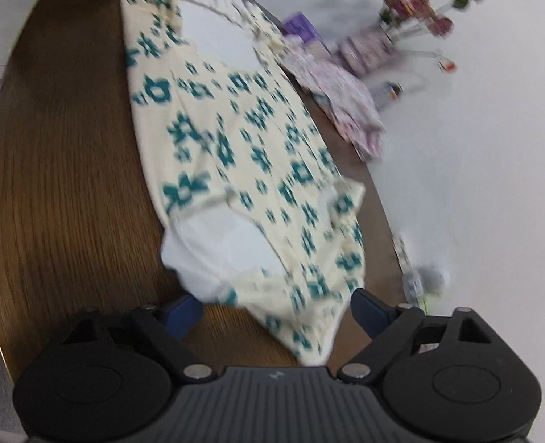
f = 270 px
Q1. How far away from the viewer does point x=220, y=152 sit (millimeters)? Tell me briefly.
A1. The distance from the camera to point x=220, y=152 is 216 mm.

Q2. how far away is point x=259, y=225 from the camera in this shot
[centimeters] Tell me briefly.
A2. Seen from the camera, point x=259, y=225 lies at a depth of 23.1 cm.

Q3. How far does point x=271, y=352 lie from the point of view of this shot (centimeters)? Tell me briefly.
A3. From the lens, point x=271, y=352 is about 19.1 cm away.

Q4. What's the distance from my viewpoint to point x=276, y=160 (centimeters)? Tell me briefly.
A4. The estimated depth of point x=276, y=160 from the camera is 29.7 cm.

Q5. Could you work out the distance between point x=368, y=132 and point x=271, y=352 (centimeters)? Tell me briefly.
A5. Point x=368, y=132 and point x=271, y=352 sit about 63.2 cm from each other.

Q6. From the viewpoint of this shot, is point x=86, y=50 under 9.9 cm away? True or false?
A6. False.

